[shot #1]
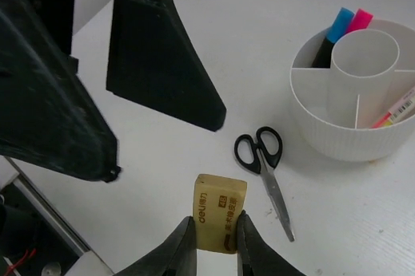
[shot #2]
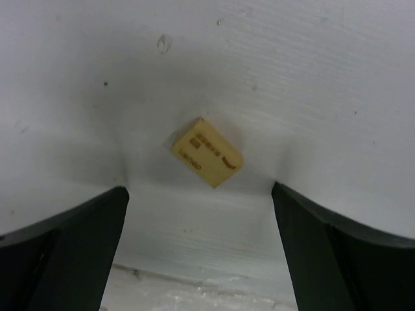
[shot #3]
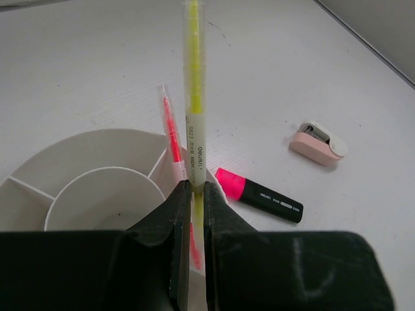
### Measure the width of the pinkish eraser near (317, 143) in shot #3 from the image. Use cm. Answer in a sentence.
The width across the pinkish eraser near (317, 143) in shot #3 works out to 4.1 cm.

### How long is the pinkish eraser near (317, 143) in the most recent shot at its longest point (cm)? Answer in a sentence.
Tip to tip, the pinkish eraser near (317, 143) in the most recent shot measures about 6.2 cm.

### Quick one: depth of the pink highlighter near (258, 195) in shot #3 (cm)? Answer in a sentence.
From where the picture was taken, the pink highlighter near (258, 195) in shot #3 is about 27.2 cm away.

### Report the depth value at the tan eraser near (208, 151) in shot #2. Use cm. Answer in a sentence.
By my estimate, the tan eraser near (208, 151) in shot #2 is 12.9 cm from the camera.

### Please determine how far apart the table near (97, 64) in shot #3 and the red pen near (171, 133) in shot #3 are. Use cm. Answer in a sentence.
distance from the table near (97, 64) in shot #3 to the red pen near (171, 133) in shot #3 is roughly 21.4 cm

